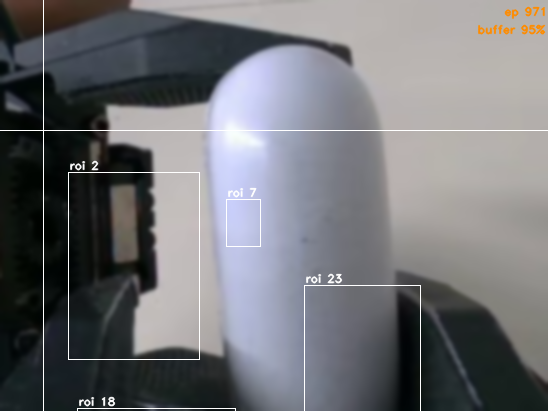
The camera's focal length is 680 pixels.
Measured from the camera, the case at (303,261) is 3.0 inches away.
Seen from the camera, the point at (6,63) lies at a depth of 5.2 inches.
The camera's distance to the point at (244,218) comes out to 3.0 inches.
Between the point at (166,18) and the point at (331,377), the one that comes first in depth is the point at (331,377).
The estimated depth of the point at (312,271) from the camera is 3.0 inches.
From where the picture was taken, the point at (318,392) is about 3.2 inches away.
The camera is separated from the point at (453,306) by 3.0 inches.
